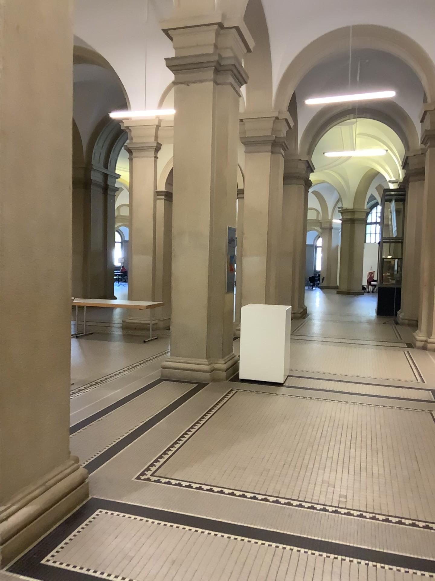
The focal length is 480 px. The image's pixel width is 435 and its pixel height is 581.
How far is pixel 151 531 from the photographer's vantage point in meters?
2.80

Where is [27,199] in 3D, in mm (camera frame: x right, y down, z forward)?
(-1034, -460, 2627)

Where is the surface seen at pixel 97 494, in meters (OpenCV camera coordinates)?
(-0.79, 1.40, 3.20)

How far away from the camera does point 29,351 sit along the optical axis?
106 inches

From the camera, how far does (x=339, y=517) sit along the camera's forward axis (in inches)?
118

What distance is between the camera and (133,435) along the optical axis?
4.20m

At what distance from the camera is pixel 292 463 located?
3.78 meters

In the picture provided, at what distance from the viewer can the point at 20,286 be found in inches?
103

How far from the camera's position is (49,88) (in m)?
2.77

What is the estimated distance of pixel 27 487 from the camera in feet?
8.80

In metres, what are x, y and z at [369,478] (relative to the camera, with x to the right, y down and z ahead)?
(1.12, 1.43, 3.54)

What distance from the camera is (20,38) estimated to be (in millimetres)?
2549

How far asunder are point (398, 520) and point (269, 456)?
115 centimetres

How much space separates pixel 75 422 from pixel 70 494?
1486 millimetres

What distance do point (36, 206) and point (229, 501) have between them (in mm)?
2208
